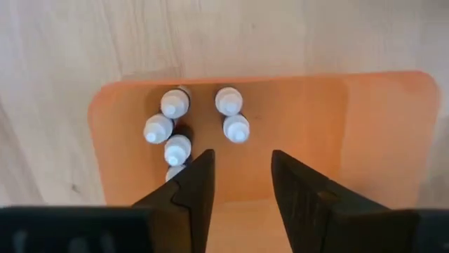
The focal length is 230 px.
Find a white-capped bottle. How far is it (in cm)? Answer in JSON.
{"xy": [175, 101], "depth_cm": 13.8}
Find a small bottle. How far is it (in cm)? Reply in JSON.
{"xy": [228, 97], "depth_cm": 14.4}
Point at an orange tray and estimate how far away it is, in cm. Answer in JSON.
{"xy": [349, 122], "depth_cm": 19.2}
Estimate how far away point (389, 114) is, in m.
0.19
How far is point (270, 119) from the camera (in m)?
0.19
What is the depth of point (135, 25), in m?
0.16
